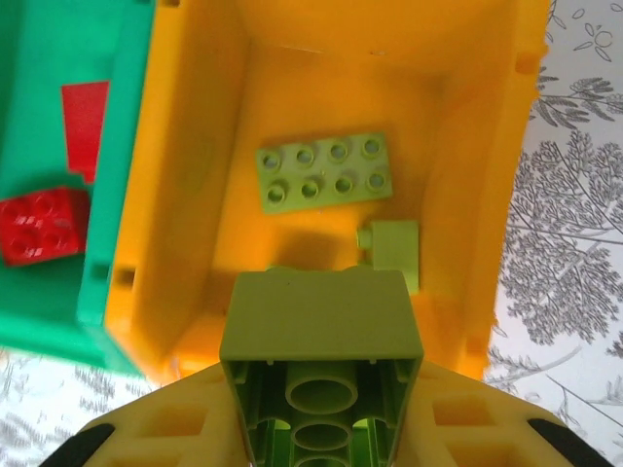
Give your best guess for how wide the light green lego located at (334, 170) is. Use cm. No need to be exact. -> 3cm wide.
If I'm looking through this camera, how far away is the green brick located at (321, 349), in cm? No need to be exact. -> Maybe 6cm.
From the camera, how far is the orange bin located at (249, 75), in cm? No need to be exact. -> Its depth is about 19cm.
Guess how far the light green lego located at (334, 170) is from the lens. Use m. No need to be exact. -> Maybe 0.18m.
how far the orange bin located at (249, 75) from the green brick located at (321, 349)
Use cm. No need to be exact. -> ~17cm
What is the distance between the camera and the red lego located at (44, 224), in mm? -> It's 178mm away.
